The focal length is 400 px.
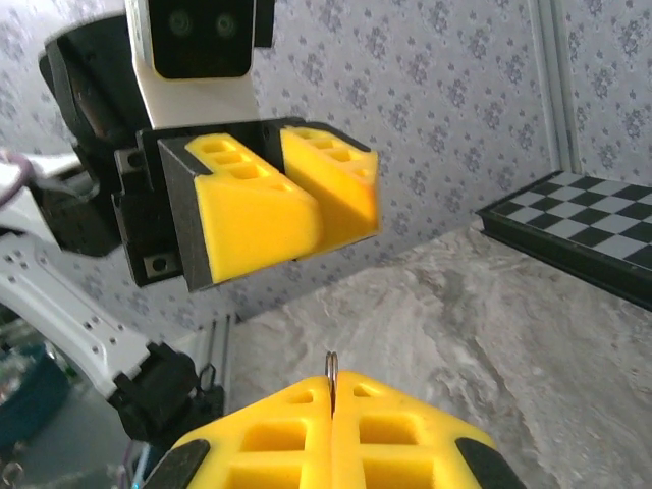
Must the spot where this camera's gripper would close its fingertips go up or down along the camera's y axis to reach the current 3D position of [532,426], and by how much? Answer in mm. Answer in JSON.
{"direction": "down", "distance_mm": 136}

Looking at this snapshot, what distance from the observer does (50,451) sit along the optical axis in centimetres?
60.8

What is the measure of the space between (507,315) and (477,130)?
39.5cm

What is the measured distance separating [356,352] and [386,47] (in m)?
0.503

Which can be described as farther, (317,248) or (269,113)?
(269,113)

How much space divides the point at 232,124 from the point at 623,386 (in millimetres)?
421

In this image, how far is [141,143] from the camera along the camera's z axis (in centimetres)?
15.5

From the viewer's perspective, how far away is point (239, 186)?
0.380 ft

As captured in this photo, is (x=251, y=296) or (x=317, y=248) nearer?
(x=317, y=248)

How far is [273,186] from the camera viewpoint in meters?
0.119

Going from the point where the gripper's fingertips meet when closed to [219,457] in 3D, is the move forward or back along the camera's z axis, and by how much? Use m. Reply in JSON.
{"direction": "back", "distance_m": 0.034}

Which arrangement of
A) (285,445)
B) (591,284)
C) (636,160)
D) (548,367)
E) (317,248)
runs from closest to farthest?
(285,445), (317,248), (548,367), (591,284), (636,160)

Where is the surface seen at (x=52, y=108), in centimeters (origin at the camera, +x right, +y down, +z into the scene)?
(-42.5, -21.1, 60.8)

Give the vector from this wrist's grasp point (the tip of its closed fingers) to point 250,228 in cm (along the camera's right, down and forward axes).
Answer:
(-2.4, -4.0, 2.4)

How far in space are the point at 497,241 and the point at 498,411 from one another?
336mm

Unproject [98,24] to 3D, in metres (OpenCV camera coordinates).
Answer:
(-0.115, -0.111, 0.198)

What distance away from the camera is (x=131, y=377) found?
42.2 cm

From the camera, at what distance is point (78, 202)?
250 millimetres

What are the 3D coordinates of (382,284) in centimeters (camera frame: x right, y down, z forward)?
(9.4, 6.8, 68.1)

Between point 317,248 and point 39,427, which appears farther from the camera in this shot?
point 39,427

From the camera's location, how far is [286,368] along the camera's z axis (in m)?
0.581

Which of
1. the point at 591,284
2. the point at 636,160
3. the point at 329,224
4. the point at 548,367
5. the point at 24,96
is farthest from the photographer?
the point at 636,160

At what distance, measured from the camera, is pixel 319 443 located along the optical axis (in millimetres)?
63

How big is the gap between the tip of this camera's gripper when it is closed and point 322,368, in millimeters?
479

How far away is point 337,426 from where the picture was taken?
0.068 meters

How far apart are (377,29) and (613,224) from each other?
1.529 feet

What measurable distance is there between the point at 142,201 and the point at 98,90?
89mm
